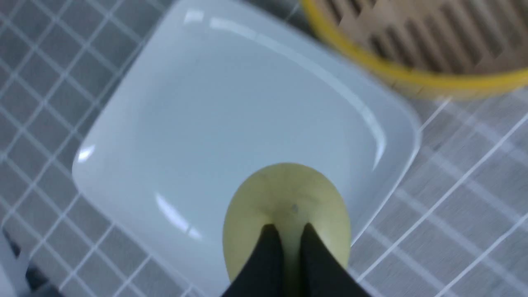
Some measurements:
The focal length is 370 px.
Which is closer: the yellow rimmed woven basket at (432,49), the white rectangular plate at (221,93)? Going with the yellow rimmed woven basket.
